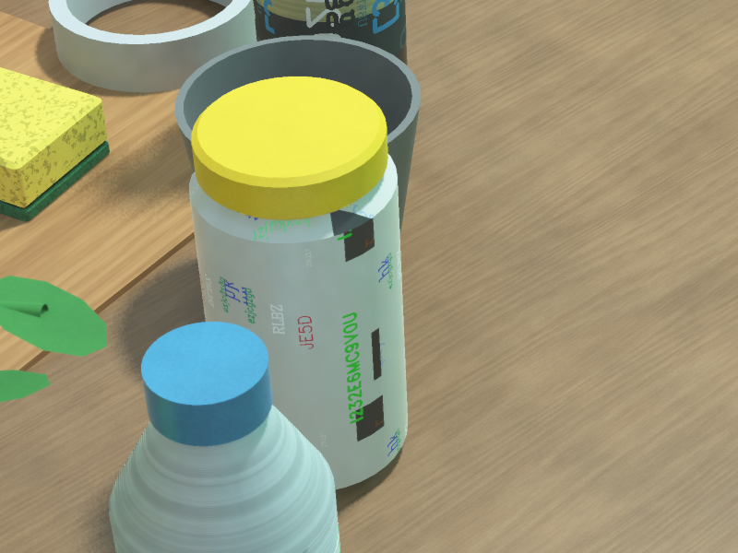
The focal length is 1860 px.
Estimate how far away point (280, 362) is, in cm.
56.5
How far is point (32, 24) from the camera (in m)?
0.85
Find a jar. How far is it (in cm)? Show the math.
Pixel: (308, 257)
Edges: (201, 287), (401, 279)
Apparent size = √((401 − 201)² + (287 − 279)²) = 200 px
Actual size ≈ 6.1 cm
Depth = focal length × actual size / apparent size = 1860 × 6.1 / 200 = 56.7 cm
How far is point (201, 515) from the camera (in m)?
0.44
